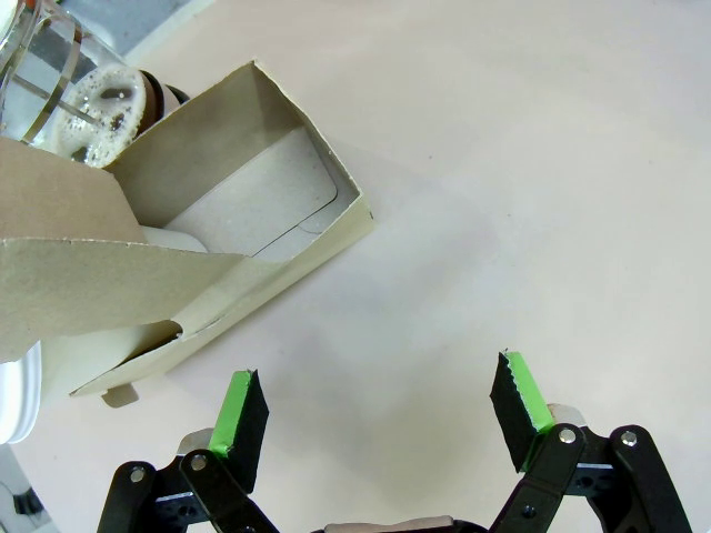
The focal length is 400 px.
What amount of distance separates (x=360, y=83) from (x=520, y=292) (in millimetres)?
170

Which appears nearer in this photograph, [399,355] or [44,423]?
[399,355]

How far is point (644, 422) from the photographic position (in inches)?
8.34

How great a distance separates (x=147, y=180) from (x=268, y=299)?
100 mm

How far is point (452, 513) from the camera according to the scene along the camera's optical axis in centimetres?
22.7

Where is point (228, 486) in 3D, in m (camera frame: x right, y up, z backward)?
(-0.030, -0.050, -0.082)

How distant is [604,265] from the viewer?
22.2 centimetres

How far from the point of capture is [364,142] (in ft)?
0.813

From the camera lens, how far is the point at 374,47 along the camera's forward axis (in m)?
0.250

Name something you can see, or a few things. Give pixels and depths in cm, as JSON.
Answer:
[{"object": "drink", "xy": [106, 100], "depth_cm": 16.2}]

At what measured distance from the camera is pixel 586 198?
0.742ft

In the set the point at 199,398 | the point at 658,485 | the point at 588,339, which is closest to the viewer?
the point at 658,485

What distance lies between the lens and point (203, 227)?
0.852 ft

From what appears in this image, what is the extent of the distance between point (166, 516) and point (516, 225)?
0.229 metres

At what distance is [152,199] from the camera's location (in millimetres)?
222

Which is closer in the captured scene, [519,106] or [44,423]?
[519,106]

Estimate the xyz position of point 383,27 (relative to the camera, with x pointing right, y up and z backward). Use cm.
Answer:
(2.0, 17.4, -25.0)

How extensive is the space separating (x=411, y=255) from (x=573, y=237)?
0.104 metres
